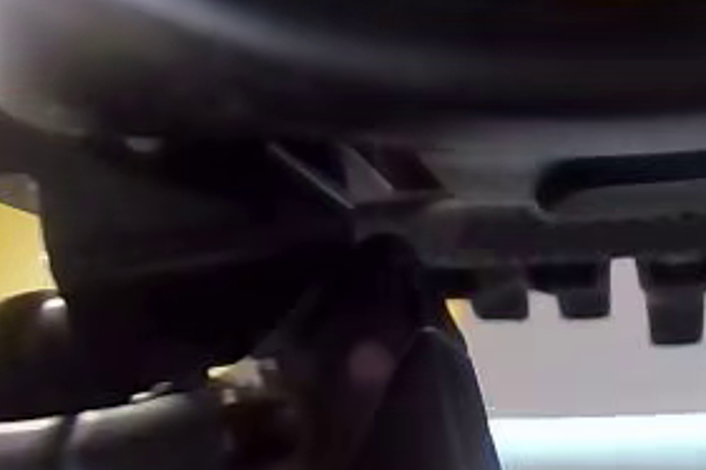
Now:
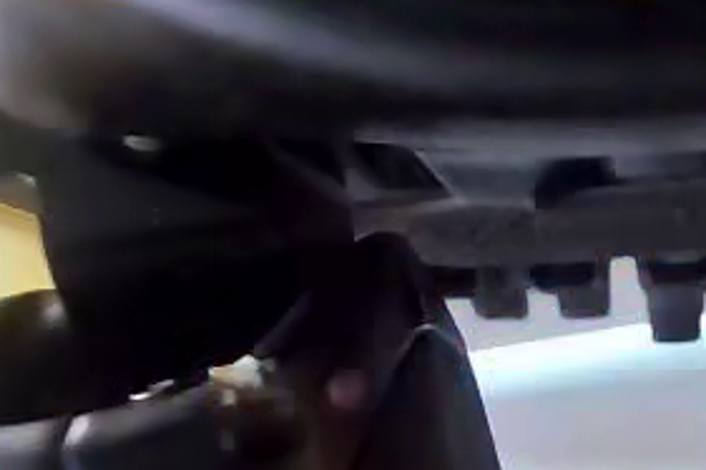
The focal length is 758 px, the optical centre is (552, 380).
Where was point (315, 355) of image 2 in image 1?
on the gripper
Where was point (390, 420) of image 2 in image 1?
on the gripper
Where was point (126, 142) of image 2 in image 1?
on the gripper
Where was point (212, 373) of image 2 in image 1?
on the gripper
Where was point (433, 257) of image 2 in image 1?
on the gripper
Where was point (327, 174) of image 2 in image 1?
on the gripper
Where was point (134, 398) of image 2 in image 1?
on the gripper
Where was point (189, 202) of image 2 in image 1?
on the gripper
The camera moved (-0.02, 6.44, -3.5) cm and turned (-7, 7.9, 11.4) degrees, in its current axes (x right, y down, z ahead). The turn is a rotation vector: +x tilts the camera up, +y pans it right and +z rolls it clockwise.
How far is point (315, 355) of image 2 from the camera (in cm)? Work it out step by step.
Same point in image 1: it moves with the camera, so can't triangulate
Depth by eye: about 6.5 cm
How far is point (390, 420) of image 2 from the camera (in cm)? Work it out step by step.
Same point in image 1: it moves with the camera, so can't triangulate
Depth by eye: about 6.8 cm
